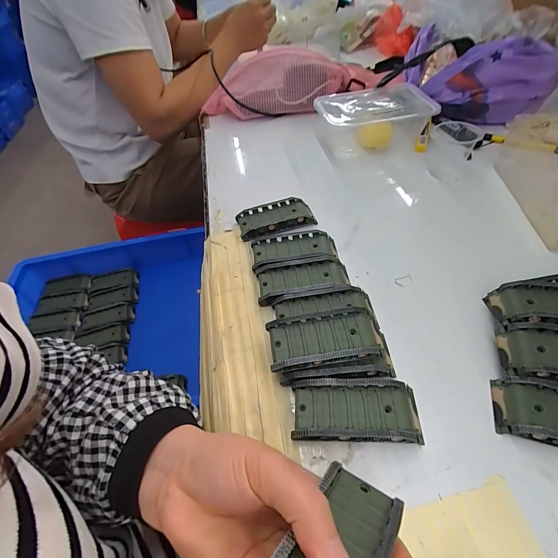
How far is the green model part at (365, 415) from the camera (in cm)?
25.0
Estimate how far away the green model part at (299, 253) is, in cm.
36.8
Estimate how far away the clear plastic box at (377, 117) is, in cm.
51.3
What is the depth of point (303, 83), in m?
0.56
